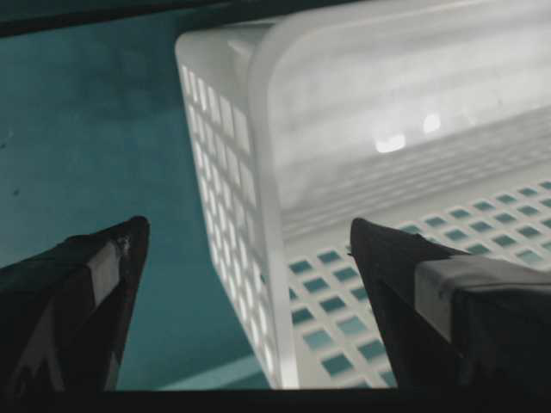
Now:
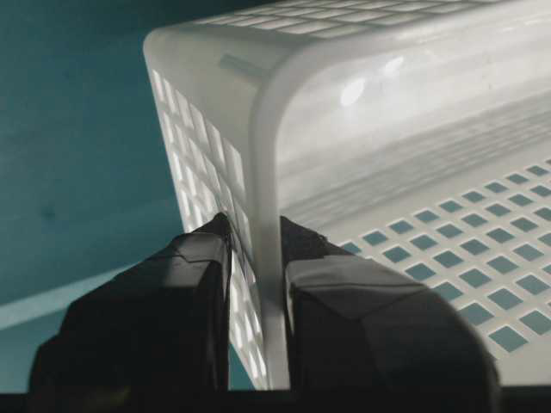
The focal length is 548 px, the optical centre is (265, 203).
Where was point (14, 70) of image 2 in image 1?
[85, 196]
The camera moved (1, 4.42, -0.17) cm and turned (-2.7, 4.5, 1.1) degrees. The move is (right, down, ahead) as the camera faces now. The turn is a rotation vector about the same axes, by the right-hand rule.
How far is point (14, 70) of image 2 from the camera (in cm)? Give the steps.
Same point in image 1: (85, 196)
Lens distortion: small
Without the rotation = (85, 196) rotated by (2.7, -4.5, -1.1) degrees = (35, 174)
Parallax in y = 174 - 70 = 104 px
Pixels from centre = 174 - 203 = -29 px
Depth = (focal length * move down - pixels from centre * move ahead) / parallax = (548 * 4.42 - (-29) * (-0.17)) / 104 = (2422.16 - 4.93) / 104 = 2417.23 / 104 = 23.2 cm
